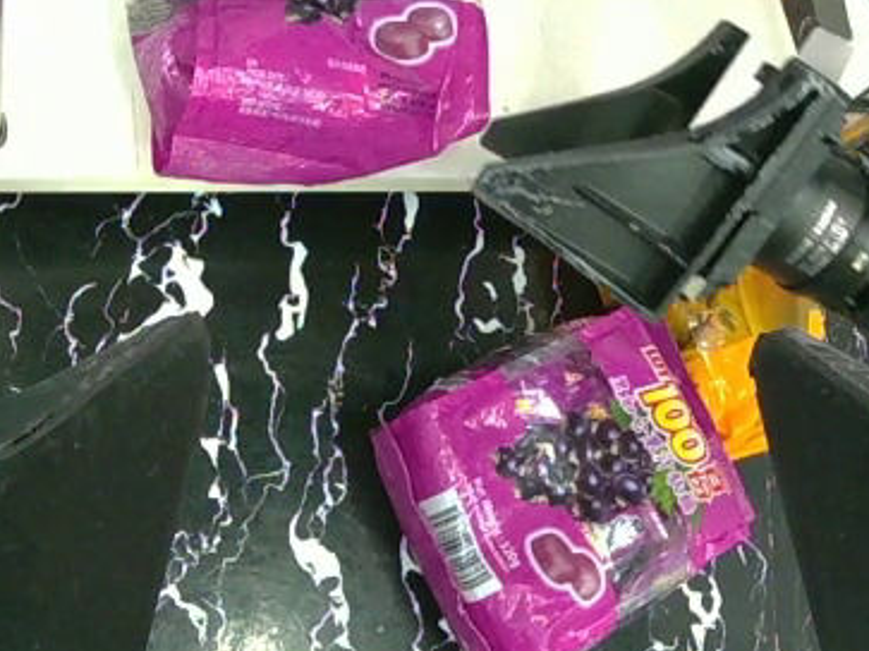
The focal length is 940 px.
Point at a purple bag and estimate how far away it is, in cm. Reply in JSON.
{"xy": [561, 482], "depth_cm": 42.4}
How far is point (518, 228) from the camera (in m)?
0.54
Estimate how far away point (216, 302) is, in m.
0.45
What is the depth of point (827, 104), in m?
0.30
